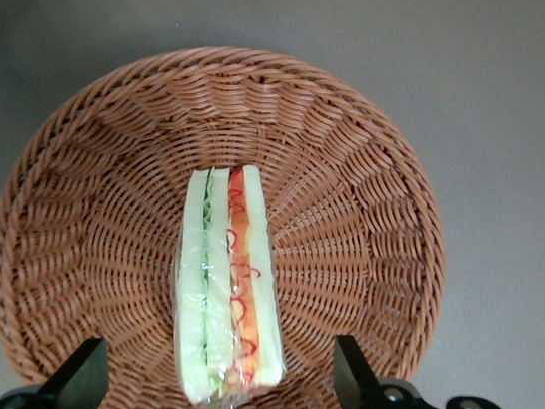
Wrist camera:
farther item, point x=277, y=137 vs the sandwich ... point x=277, y=137
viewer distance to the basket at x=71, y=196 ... 264 millimeters
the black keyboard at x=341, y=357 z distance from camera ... black keyboard not found
